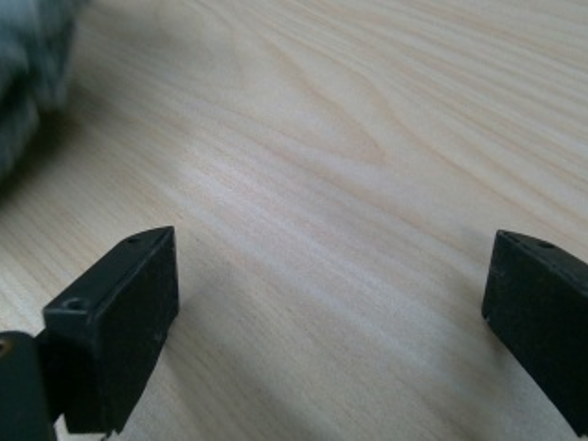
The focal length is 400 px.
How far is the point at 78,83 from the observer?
14.2cm

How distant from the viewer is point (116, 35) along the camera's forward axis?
15.5 centimetres

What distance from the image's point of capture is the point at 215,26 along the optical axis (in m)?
0.157

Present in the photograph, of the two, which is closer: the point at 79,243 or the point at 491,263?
the point at 491,263

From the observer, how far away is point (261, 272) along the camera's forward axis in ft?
0.354

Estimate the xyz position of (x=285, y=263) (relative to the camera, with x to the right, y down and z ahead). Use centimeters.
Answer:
(-0.2, 1.2, 10.9)

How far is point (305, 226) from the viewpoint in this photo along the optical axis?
115 mm

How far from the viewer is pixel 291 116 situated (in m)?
0.135

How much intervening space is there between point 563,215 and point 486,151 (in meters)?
0.029

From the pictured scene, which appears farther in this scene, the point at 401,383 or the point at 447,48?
the point at 447,48

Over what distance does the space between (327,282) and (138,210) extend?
5.9 cm

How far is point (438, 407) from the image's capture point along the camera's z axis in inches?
3.63

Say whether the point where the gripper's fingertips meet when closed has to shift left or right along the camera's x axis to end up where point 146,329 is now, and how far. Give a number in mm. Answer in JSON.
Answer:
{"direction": "left", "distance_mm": 36}

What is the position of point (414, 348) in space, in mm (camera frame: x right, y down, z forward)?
(30, 32, 99)

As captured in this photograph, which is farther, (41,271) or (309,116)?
(309,116)

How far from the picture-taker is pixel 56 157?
0.415 feet

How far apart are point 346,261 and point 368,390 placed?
0.033 meters

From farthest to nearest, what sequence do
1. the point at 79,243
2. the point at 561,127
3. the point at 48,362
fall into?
the point at 561,127 > the point at 79,243 > the point at 48,362

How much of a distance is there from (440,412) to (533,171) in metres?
0.080

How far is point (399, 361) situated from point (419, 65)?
0.351 ft

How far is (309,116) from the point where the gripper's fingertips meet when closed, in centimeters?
4.9

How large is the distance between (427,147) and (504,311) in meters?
0.062

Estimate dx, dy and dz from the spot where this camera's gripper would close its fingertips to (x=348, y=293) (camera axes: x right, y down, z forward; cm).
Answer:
(0.6, 1.1, -0.7)

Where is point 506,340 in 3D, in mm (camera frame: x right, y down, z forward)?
(46, 26, 86)

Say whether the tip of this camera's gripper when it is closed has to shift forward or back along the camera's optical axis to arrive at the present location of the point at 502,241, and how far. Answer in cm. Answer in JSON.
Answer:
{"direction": "back", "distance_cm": 2.7}

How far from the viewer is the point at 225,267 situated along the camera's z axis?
10.9 centimetres

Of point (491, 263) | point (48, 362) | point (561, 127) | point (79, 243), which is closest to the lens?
point (48, 362)
